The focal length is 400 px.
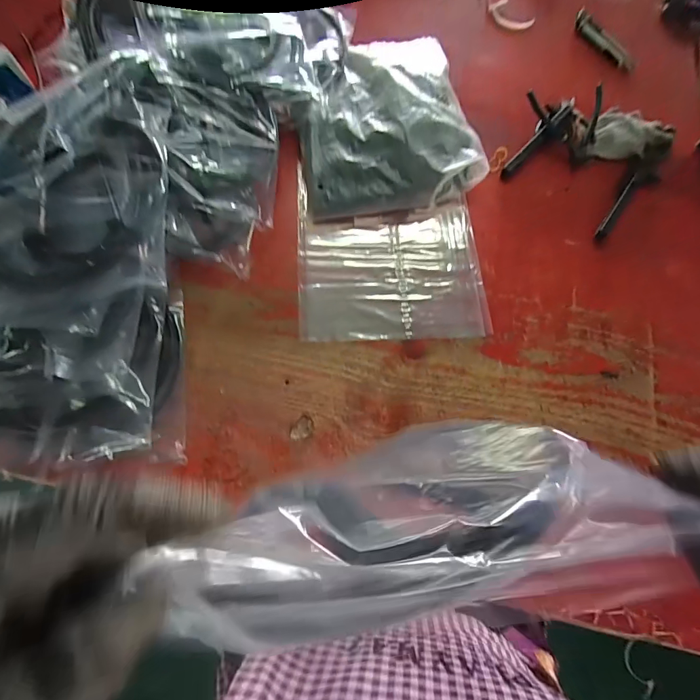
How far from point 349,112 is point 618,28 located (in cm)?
66.1

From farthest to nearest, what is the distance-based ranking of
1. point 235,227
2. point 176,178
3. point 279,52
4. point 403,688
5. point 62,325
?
point 279,52
point 235,227
point 176,178
point 62,325
point 403,688

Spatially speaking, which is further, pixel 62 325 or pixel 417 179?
pixel 417 179

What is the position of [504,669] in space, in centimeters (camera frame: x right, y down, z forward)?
(10.5, 21.8, 27.3)

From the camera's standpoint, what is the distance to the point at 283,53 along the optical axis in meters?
0.65

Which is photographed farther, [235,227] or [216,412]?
[235,227]

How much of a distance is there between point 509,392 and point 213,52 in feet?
2.08

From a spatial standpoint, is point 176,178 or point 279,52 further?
point 279,52

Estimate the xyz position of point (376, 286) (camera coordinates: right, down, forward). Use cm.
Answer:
(3.8, -9.0, 57.1)

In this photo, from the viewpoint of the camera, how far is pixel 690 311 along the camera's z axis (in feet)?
1.86

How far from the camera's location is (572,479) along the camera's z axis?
0.22 m

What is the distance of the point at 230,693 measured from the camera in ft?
0.77

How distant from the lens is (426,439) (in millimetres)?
365

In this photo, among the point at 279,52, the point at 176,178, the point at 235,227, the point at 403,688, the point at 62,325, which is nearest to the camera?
the point at 403,688

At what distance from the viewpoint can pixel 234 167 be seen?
576 millimetres

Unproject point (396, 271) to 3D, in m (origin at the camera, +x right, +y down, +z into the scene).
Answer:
(0.067, -0.113, 0.577)

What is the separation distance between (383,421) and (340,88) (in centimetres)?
53.8

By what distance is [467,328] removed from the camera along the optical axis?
0.55 meters

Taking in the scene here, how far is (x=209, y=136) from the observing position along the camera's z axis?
56.4 cm

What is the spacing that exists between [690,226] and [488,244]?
0.33 metres

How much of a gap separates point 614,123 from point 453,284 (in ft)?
1.35

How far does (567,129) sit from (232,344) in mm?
645

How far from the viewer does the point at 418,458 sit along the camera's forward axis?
355 mm
